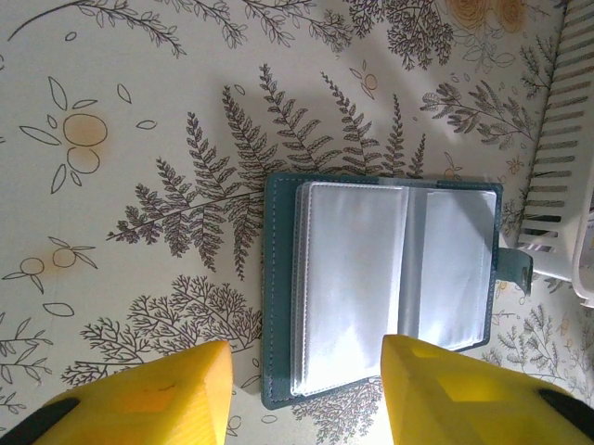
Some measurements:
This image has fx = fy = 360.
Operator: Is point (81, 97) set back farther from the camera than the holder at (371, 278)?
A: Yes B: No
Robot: B
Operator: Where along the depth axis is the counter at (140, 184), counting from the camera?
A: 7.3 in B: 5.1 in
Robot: B
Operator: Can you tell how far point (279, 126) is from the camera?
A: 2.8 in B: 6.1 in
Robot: B
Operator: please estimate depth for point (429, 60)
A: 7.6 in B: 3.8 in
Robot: A
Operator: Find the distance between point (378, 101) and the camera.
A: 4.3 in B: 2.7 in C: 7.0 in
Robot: C
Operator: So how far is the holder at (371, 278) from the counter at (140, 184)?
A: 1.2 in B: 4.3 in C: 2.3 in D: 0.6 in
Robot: B
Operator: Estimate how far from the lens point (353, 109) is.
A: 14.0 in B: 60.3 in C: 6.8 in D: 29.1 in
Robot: C
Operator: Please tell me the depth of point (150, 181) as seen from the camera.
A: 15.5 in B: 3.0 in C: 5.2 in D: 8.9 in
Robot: C
